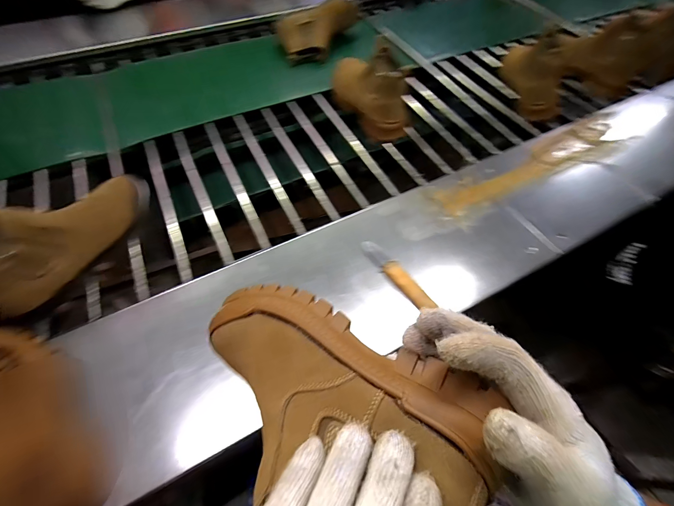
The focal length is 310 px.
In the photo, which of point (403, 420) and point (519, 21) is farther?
point (519, 21)

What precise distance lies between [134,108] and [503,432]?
0.952m

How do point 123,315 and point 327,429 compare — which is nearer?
point 327,429

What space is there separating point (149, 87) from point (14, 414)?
2.412 feet

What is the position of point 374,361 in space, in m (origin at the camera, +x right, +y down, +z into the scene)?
(0.029, 0.083, 0.234)

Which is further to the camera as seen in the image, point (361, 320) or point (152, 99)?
point (152, 99)

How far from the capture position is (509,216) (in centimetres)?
55.8

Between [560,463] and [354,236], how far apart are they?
388 mm

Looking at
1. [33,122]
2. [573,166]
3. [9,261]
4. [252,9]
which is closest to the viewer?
[9,261]

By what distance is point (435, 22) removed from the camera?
3.819 feet

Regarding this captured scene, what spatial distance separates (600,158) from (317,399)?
2.467 feet

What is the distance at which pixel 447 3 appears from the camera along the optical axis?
1.179 m

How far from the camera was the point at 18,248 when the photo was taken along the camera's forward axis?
0.408 metres

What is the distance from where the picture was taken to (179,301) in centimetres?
45.1

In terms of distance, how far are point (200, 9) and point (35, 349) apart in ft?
4.233

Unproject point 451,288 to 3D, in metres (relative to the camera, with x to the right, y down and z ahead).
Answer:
(0.174, 0.054, 0.467)

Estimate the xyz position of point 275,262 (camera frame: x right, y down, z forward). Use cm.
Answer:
(-9.9, 1.5, 49.1)

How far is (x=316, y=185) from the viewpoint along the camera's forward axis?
632mm

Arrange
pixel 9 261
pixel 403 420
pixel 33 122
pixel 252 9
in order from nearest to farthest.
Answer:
pixel 403 420, pixel 9 261, pixel 33 122, pixel 252 9

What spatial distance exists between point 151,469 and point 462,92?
999 mm

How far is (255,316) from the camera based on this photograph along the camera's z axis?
284 mm

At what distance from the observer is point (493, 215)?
1.816 ft

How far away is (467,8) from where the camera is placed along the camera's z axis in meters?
1.193
